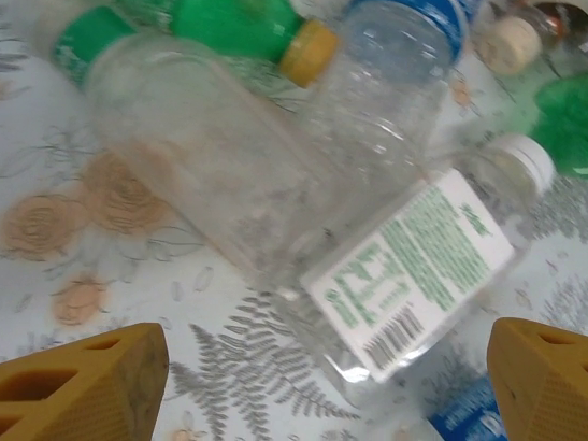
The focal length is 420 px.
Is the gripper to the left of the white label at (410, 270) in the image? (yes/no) yes
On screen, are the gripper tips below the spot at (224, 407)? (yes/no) no
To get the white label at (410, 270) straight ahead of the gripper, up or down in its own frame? down
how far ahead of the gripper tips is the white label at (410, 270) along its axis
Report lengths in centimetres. 8.7 centimetres
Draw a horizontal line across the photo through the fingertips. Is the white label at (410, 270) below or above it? above
